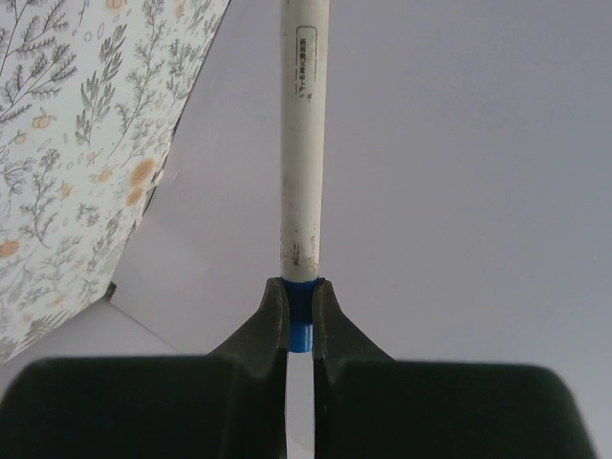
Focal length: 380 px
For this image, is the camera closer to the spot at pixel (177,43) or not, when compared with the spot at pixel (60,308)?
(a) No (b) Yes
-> (b) Yes
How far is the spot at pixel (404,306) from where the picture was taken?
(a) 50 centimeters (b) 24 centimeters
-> (a) 50 centimeters
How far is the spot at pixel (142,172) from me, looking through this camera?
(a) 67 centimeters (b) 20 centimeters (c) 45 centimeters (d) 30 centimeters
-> (c) 45 centimeters
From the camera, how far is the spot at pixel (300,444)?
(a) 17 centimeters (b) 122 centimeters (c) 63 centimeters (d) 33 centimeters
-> (c) 63 centimeters
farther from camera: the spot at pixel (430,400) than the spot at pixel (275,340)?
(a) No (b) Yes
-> (a) No
